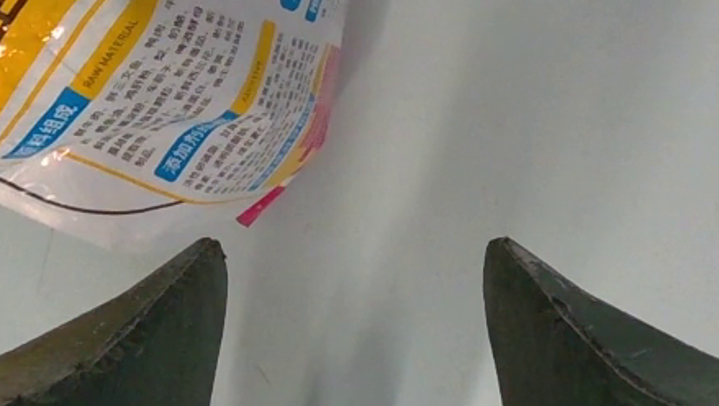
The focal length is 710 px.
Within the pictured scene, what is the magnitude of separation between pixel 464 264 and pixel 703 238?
0.442 feet

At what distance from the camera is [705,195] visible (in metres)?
0.395

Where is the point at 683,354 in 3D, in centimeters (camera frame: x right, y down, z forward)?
(3.9, 1.8, 8.6)

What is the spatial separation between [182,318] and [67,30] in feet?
0.328

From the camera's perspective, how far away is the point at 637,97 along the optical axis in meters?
0.391

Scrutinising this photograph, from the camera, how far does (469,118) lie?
40.1 cm

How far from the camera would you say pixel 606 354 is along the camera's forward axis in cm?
8.5

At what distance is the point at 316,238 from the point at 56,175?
0.209 m

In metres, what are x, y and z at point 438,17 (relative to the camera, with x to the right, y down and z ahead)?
(0.044, -0.105, 0.395)

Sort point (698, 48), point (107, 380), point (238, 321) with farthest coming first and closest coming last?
point (238, 321), point (698, 48), point (107, 380)

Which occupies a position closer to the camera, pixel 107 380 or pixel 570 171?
pixel 107 380

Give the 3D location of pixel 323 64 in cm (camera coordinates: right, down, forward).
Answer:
(-1.5, -5.8, 29.3)

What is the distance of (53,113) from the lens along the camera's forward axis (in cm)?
19.5

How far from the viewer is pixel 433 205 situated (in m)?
0.409

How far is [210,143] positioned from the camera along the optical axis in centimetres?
24.9

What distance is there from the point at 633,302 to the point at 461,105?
0.149 m

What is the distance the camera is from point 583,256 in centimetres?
40.6

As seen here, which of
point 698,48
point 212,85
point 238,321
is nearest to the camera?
point 212,85

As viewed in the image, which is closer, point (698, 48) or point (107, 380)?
point (107, 380)

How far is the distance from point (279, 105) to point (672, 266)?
0.851ft

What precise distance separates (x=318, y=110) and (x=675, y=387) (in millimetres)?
260

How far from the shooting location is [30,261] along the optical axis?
0.433 metres

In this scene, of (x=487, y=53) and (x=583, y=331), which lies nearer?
(x=583, y=331)
